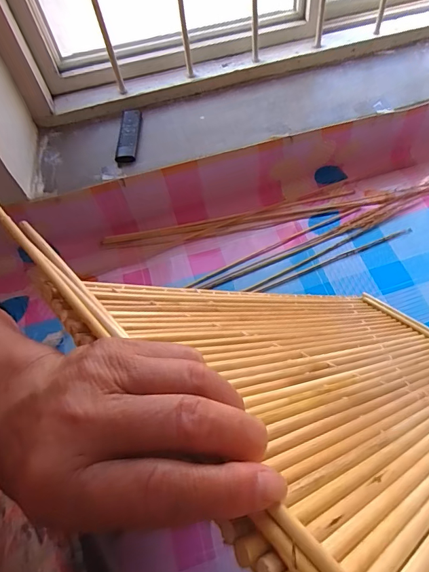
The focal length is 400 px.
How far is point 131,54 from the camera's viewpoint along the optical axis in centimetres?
99.1

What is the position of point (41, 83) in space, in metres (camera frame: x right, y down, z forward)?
(-0.392, -0.465, 0.943)

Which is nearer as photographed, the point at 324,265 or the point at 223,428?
the point at 223,428

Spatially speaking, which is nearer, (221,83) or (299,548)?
(299,548)

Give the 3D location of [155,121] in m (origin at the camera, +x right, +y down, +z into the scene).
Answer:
(-0.137, -0.390, 0.953)

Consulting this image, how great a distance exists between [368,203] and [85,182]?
0.65 m

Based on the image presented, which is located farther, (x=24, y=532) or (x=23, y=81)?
(x=23, y=81)

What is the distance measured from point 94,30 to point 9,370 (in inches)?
48.79

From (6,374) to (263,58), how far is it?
3.366ft

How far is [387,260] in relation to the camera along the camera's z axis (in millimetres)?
859

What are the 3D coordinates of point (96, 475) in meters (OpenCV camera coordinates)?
(-0.039, 0.063, 0.141)

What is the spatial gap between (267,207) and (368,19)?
0.56 meters

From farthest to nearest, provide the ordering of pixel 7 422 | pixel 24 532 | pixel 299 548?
pixel 24 532
pixel 7 422
pixel 299 548

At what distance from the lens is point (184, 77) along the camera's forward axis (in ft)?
3.27

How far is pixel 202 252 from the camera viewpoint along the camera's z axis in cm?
94.6

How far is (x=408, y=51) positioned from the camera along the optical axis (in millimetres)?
995

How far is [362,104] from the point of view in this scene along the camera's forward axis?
913 millimetres

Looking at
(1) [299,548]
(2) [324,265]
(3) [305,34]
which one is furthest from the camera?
(3) [305,34]

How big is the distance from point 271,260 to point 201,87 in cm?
48.2

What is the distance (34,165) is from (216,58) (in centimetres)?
52.2

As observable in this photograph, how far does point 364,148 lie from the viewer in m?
0.94

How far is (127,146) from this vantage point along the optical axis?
35.25 inches

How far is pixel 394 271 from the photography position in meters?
0.85
